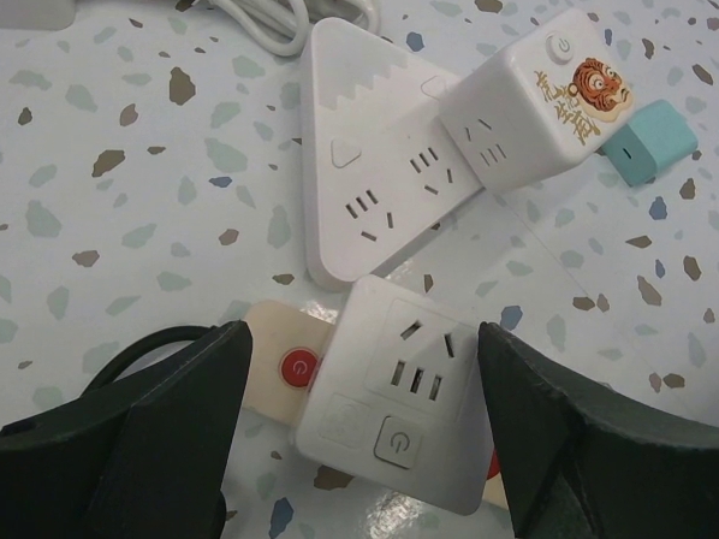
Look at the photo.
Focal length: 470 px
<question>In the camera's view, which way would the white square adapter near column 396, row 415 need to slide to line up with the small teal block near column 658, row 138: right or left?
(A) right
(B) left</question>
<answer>(A) right</answer>
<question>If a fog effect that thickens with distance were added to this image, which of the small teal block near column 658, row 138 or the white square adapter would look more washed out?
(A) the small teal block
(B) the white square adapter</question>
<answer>(A) the small teal block</answer>
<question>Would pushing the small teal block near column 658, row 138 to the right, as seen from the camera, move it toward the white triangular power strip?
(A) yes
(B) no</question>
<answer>(B) no</answer>
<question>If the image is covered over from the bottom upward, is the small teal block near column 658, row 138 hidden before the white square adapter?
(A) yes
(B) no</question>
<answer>(B) no</answer>
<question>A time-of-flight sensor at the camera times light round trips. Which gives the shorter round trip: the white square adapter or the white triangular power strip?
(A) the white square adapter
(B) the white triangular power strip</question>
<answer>(A) the white square adapter</answer>
